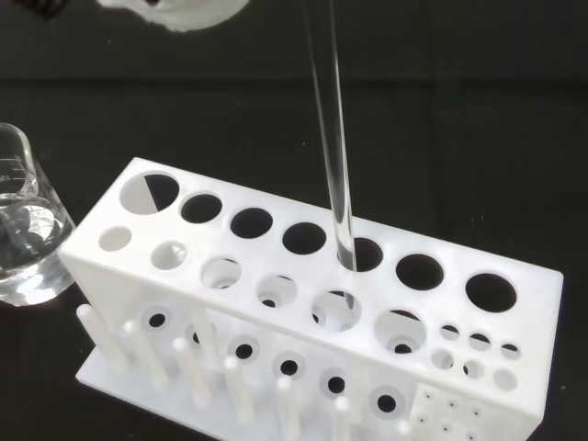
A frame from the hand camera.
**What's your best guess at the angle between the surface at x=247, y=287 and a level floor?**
1°

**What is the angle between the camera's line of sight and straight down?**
39°

